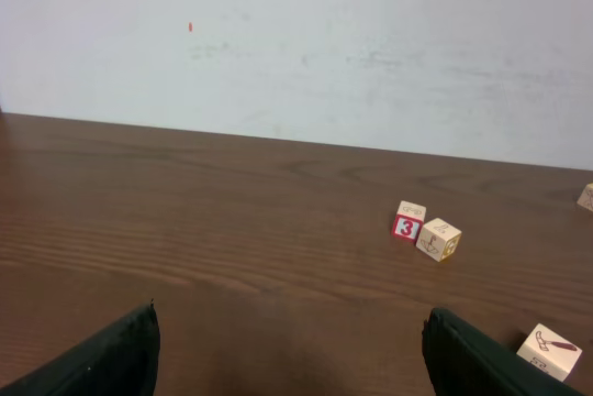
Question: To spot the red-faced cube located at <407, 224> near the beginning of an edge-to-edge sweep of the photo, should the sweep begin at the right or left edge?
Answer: Right

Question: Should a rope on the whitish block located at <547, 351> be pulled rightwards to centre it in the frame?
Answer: No

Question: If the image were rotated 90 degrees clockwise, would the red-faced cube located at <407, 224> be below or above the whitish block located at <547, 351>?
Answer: Above

